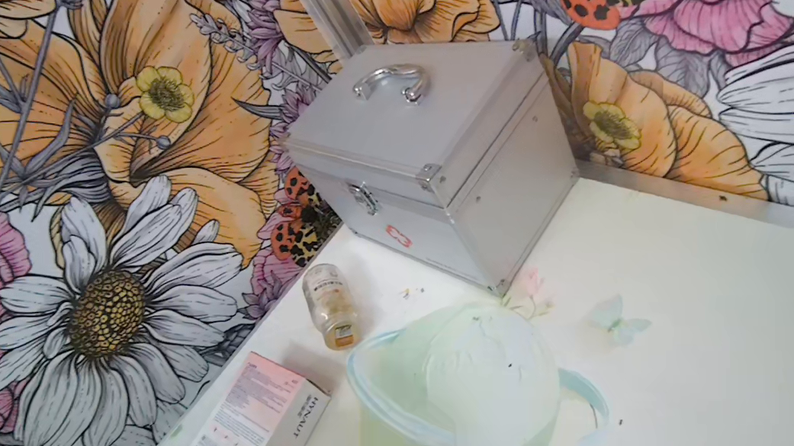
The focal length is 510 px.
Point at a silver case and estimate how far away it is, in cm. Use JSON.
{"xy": [466, 208], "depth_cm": 44.0}
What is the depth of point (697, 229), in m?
0.45
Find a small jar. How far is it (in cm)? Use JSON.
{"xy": [324, 287], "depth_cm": 56.7}
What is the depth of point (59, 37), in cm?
51.3
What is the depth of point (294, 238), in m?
0.74
